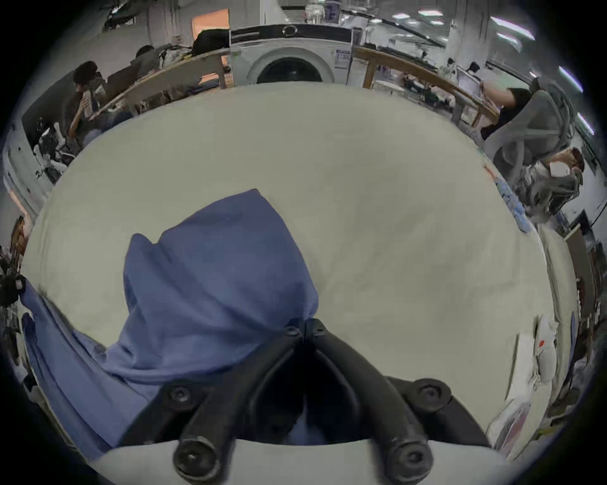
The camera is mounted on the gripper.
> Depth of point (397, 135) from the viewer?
That's 26.0 cm.
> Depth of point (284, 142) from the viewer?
That's 21.5 cm.
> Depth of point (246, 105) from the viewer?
That's 31.1 cm.
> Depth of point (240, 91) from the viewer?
That's 40.9 cm.
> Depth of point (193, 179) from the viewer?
That's 17.6 cm.
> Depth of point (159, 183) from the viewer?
That's 17.5 cm.
